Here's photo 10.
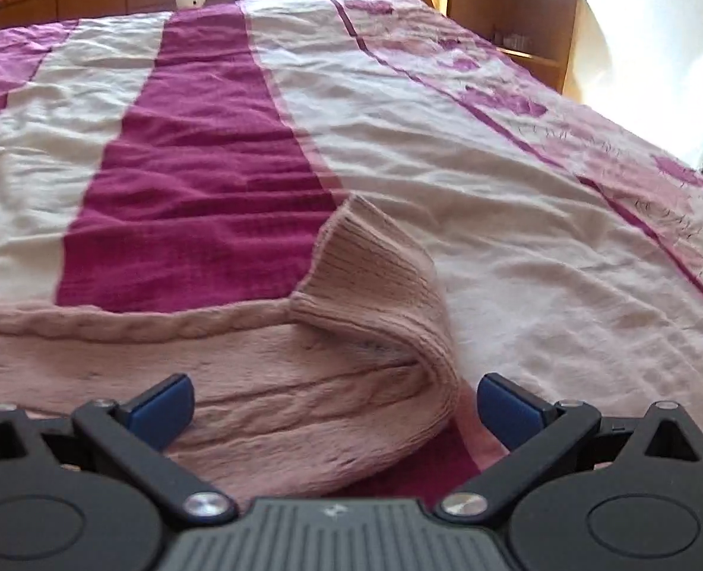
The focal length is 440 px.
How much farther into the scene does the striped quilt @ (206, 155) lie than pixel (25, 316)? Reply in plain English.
Measured from the camera, the striped quilt @ (206, 155) sits behind pixel (25, 316) by 16.7 cm.
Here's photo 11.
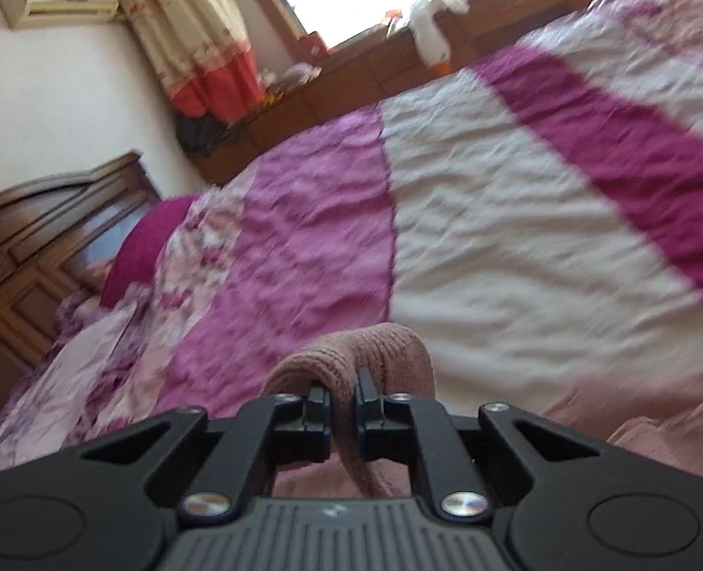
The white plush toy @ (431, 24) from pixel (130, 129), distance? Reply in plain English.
The distance of the white plush toy @ (431, 24) from pixel (130, 129) is about 166.5 cm.
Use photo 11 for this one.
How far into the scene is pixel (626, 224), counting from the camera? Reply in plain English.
The camera depth at pixel (626, 224) is 38.2 cm.
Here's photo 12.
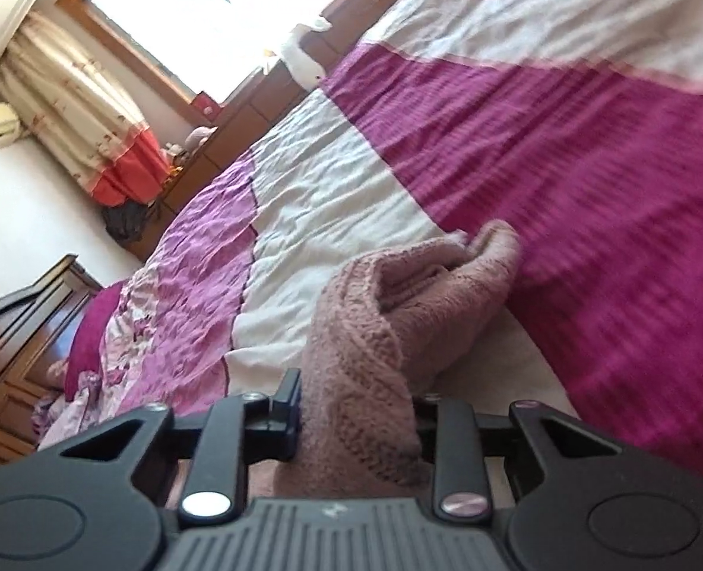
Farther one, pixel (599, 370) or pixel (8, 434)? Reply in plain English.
Depth comparison of pixel (599, 370) and pixel (8, 434): the farther is pixel (8, 434).
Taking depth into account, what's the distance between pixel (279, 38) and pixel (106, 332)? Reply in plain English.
The estimated distance from pixel (106, 332) to pixel (279, 38) is 187.7 cm.
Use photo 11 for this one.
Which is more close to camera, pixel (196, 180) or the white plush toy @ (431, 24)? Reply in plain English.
Out of pixel (196, 180) and the white plush toy @ (431, 24), closest to the camera is the white plush toy @ (431, 24).
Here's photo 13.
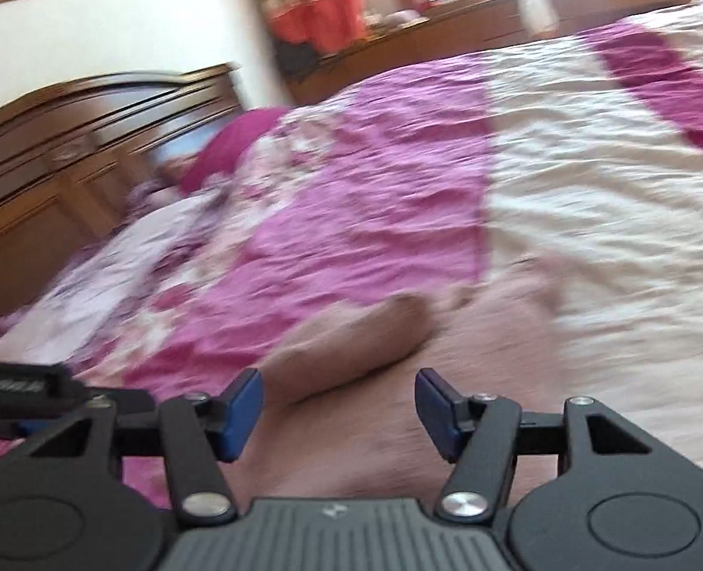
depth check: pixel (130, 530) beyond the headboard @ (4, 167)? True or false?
false
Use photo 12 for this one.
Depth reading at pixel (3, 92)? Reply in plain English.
The distance from the camera to pixel (3, 92) is 214.8 cm.
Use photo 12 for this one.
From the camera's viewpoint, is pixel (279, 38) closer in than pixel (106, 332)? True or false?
false
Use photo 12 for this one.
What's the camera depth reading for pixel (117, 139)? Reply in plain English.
Measured from the camera, pixel (117, 139) is 227.4 cm away.
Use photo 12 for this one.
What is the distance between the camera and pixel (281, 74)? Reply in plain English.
The distance from the camera to pixel (281, 74) comes out to 222.9 cm.
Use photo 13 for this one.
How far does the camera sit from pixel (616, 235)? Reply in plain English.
Pixel (616, 235) appears at a camera distance of 34.0 cm.
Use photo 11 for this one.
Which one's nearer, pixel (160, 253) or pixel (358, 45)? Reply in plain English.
Out of pixel (160, 253) and pixel (358, 45), closest to the camera is pixel (160, 253).
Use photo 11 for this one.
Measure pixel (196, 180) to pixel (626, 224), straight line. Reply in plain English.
Taking depth into account, pixel (196, 180) and pixel (626, 224) are 241.9 cm apart.
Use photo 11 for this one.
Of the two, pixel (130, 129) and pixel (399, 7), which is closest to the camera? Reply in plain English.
Out of pixel (130, 129) and pixel (399, 7), closest to the camera is pixel (130, 129).
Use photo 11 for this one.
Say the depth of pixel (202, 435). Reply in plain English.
Looking through the camera, pixel (202, 435) is about 8.3 cm away.
